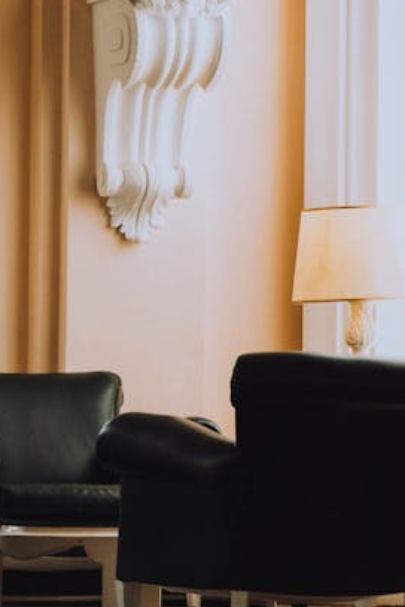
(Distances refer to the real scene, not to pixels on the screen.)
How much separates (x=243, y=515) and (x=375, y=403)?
16.2 inches

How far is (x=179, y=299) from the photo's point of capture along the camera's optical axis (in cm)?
1027

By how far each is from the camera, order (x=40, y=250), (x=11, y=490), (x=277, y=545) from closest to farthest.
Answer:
(x=277, y=545), (x=11, y=490), (x=40, y=250)

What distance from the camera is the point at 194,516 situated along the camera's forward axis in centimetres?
683

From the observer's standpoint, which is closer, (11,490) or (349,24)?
(11,490)

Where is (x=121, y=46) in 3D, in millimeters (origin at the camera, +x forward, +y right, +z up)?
(9869, -273, 862)

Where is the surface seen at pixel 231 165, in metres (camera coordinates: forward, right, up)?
(10.76, 0.11, 0.50)

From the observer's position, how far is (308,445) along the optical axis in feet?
21.7

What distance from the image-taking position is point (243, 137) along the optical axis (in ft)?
35.5

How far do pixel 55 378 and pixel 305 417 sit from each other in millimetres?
2916

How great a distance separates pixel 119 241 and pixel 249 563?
11.7ft

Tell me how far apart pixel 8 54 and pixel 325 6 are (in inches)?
55.0

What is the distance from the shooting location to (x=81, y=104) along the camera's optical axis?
33.0 feet

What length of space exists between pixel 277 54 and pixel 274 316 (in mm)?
978

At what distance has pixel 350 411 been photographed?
21.6 ft

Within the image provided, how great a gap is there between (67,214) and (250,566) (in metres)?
3.46

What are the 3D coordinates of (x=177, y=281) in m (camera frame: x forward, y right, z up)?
(10.28, -0.09, 0.08)

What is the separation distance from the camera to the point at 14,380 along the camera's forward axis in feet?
30.5

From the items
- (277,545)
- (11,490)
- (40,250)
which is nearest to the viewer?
(277,545)

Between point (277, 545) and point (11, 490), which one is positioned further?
point (11, 490)

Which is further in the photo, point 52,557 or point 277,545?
point 52,557

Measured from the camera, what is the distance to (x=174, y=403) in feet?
33.6

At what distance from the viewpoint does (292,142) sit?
10986 millimetres
